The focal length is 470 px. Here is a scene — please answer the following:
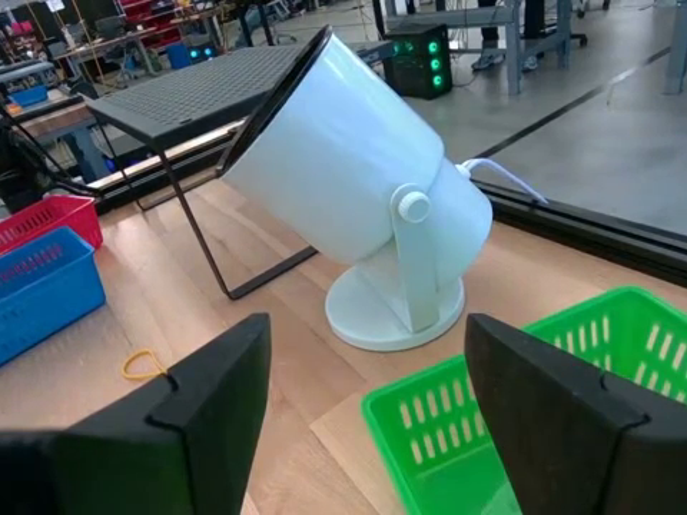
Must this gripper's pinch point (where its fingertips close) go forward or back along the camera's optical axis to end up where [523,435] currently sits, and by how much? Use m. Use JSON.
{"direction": "back", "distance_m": 0.027}

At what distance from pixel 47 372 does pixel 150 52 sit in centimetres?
417.2

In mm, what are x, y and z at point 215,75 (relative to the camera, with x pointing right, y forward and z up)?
(-133, 478, 190)

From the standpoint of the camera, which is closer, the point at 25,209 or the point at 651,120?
the point at 25,209

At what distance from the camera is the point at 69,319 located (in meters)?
0.430

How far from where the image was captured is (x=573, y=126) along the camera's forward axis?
2.399 metres

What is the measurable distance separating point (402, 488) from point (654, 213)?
184.0cm

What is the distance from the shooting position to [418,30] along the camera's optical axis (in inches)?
120.55

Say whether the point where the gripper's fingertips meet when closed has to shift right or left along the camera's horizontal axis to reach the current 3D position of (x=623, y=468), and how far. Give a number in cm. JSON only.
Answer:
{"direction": "right", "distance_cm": 2.8}

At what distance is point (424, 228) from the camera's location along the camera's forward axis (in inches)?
10.01

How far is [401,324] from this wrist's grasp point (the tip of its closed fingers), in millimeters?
214

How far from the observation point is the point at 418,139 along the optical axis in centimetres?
25.6

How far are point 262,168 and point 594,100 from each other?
2906mm

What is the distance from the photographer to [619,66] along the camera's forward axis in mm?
2977

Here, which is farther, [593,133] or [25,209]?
[593,133]

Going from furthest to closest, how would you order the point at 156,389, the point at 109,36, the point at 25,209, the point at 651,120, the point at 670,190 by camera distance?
the point at 109,36, the point at 651,120, the point at 670,190, the point at 25,209, the point at 156,389

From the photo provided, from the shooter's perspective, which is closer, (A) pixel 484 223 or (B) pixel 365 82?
(B) pixel 365 82

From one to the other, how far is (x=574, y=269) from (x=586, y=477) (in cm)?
30.5

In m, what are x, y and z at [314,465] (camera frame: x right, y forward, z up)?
(-0.016, 0.256, -0.115)

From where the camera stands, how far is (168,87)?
487mm

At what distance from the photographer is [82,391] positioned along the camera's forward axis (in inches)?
13.82

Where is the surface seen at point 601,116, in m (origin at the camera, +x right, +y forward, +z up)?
(1.342, 2.437, 0.733)

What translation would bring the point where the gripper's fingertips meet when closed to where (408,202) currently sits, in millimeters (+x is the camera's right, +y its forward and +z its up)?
(26, 130, 46)

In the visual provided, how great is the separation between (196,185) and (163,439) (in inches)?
25.89

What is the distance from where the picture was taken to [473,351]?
0.104m

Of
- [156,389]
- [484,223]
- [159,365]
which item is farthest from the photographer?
[159,365]

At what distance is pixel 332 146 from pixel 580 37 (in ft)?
13.149
